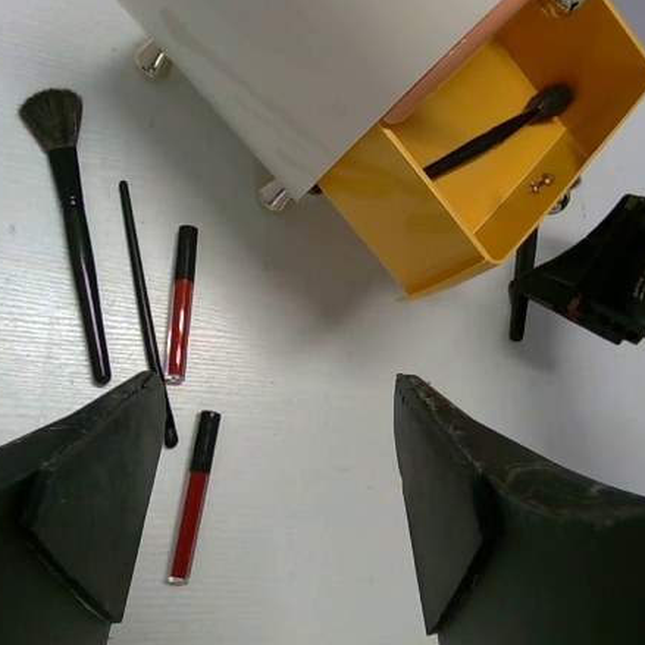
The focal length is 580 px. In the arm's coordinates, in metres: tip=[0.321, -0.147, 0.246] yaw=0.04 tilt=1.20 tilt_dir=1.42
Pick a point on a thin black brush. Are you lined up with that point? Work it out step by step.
Thin black brush: at (150, 341)
Where the gripper would land if it went straight down: (123, 441)
Gap right in the image: about 0.011 m
Gap up in the image: about 0.063 m
Image right, in the arm's axes = (cos(yaw), sin(yaw)) = (cos(0.04), sin(0.04)) = (0.999, 0.040)
Image up, in the arm's axes = (-sin(yaw), cos(yaw)) = (-0.040, 0.999)
Move = gap right * image right + gap up * image up = 0.011 * (0.999, 0.040) + 0.063 * (-0.040, 0.999) = (0.008, 0.063) m
Goal = tip + move = (0.321, -0.147) + (0.008, 0.063) = (0.329, -0.084) m
Length of the move = sqrt(0.008^2 + 0.063^2) = 0.064 m
Lined up (within 0.02 m)? 0.064 >= 0.02, so no
